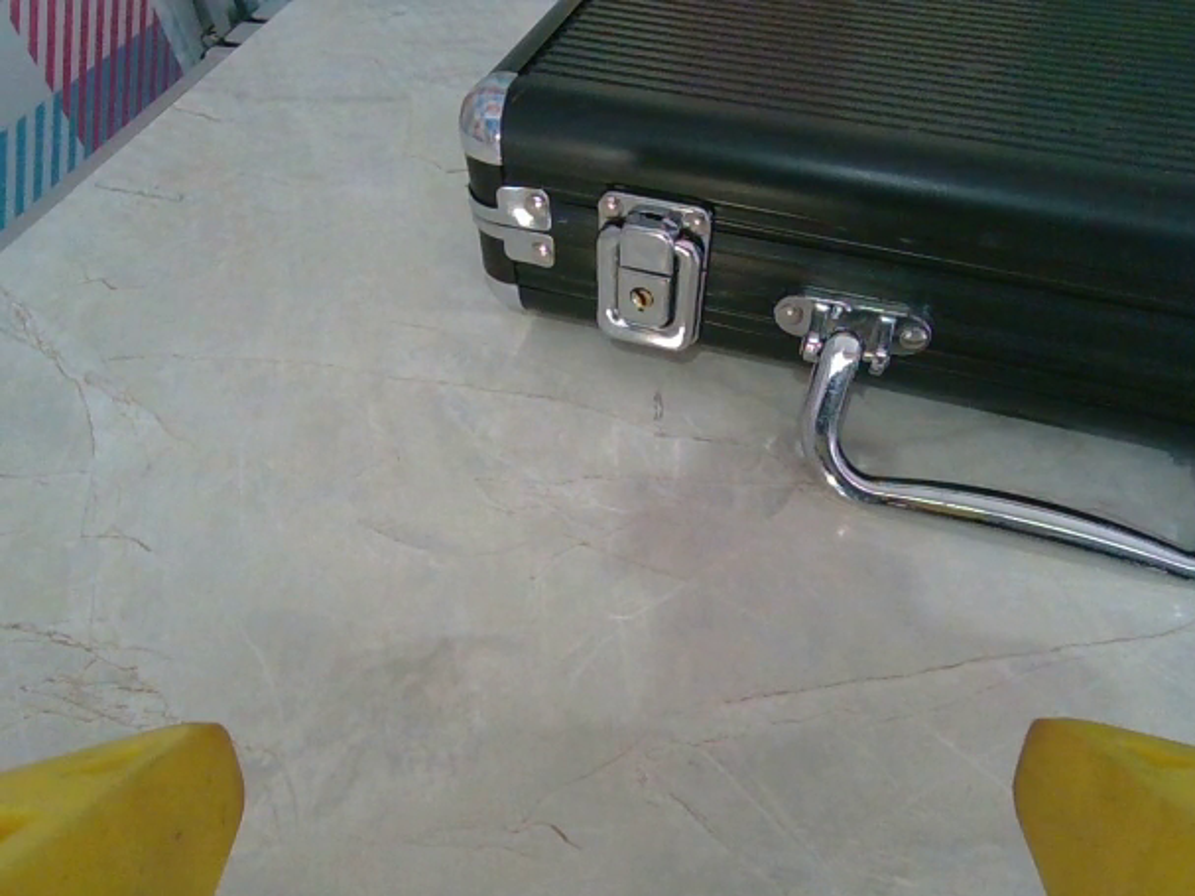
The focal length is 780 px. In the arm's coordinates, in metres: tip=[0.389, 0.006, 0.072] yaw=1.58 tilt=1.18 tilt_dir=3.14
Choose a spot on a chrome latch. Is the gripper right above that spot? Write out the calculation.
Chrome latch: at (648, 286)
Where the gripper would land: (618, 884)
Gap right in the image ≈ 0.008 m
Gap up in the image ≈ 0.124 m
Image right, in the arm's axes = (cos(yaw), sin(yaw)) = (cos(1.58), sin(1.58)) = (-0.009, 1.000)
Image up, in the arm's axes = (-sin(yaw), cos(yaw)) = (-1.000, -0.009)
Move = gap right × image right + gap up × image up = 0.008 × (-0.009, 1.000) + 0.124 × (-1.000, -0.009) = (-0.124, 0.007) m
New position = tip + move = (0.389, 0.006) + (-0.124, 0.007) = (0.265, 0.013) m
Distance to move = √((-0.124)² + 0.007²) = 0.124 m
Lined up (within 0.02 m)? 0.124 ≥ 0.02, so no
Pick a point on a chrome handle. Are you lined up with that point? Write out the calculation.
Chrome handle: at (985, 503)
Where the gripper would land: (618, 884)
Gap right in the image ≈ 0.083 m
Gap up in the image ≈ 0.073 m
Image right, in the arm's axes = (cos(yaw), sin(yaw)) = (cos(1.58), sin(1.58)) = (-0.009, 1.000)
Image up, in the arm's axes = (-sin(yaw), cos(yaw)) = (-1.000, -0.009)
Move = gap right × image right + gap up × image up = 0.083 × (-0.009, 1.000) + 0.073 × (-1.000, -0.009) = (-0.074, 0.082) m
New position = tip + move = (0.389, 0.006) + (-0.074, 0.082) = (0.315, 0.088) m
Distance to move = √((-0.074)² + 0.082²) = 0.110 m
Lined up (within 0.02 m)? 0.110 ≥ 0.02, so no
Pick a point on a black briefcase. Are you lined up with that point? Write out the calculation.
Black briefcase: at (945, 178)
Where the gripper would land: (618, 884)
Gap right in the image ≈ 0.067 m
Gap up in the image ≈ 0.113 m
Image right, in the arm's axes = (cos(yaw), sin(yaw)) = (cos(1.58), sin(1.58)) = (-0.009, 1.000)
Image up, in the arm's axes = (-sin(yaw), cos(yaw)) = (-1.000, -0.009)
Move = gap right × image right + gap up × image up = 0.067 × (-0.009, 1.000) + 0.113 × (-1.000, -0.009) = (-0.114, 0.066) m
New position = tip + move = (0.389, 0.006) + (-0.114, 0.066) = (0.275, 0.072) m
Distance to move = √((-0.114)² + 0.066²) = 0.132 m
Lined up (within 0.02 m)? 0.132 ≥ 0.02, so no
